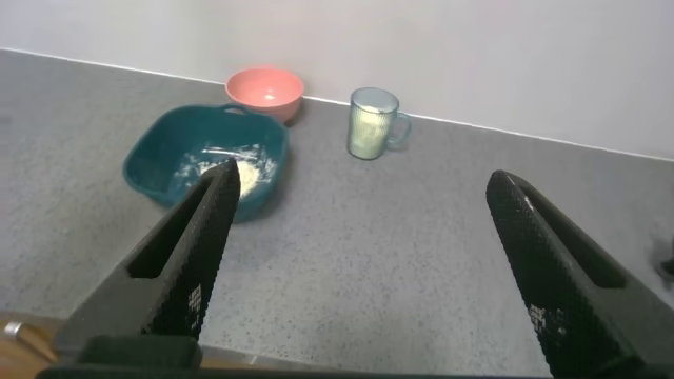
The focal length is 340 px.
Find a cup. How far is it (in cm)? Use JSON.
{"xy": [373, 116], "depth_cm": 57.5}
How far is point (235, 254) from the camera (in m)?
0.48
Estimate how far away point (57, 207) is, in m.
0.50
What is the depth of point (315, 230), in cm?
52.2
